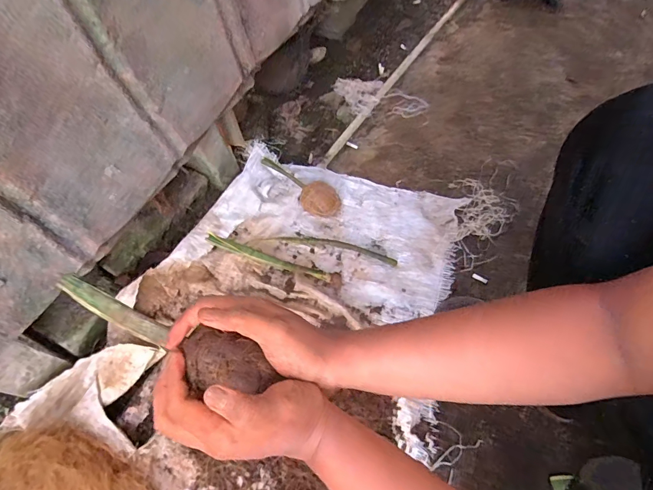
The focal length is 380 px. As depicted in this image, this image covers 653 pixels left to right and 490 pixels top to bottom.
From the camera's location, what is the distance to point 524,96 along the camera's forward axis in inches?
38.73

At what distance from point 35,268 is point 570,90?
119.1 cm

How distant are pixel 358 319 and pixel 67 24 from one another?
1.971 feet

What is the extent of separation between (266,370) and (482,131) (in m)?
0.867

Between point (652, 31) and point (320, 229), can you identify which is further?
point (652, 31)

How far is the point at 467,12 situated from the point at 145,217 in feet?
3.686

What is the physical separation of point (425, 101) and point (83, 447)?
40.18 inches

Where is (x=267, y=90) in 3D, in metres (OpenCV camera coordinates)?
(-0.162, -0.426, 1.050)

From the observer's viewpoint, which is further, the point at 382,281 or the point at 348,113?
the point at 348,113

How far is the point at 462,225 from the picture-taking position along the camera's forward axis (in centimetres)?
81.1

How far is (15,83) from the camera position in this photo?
0.403 metres

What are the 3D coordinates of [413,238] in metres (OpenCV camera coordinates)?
(0.186, -0.013, 0.813)

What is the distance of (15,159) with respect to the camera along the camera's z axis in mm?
419

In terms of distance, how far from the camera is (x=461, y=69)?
1.069m

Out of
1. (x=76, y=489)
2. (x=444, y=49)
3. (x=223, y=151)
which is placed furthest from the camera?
(x=444, y=49)

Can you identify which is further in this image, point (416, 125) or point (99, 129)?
point (416, 125)

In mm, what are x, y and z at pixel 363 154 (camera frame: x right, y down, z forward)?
(94, -227, 953)

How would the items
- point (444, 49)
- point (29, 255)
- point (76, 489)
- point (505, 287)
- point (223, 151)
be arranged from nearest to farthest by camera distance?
point (29, 255)
point (76, 489)
point (505, 287)
point (223, 151)
point (444, 49)

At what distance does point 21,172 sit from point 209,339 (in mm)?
312

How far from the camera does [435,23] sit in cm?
117.5

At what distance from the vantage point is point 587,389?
317 mm

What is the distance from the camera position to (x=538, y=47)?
42.56 inches

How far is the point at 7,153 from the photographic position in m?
0.410
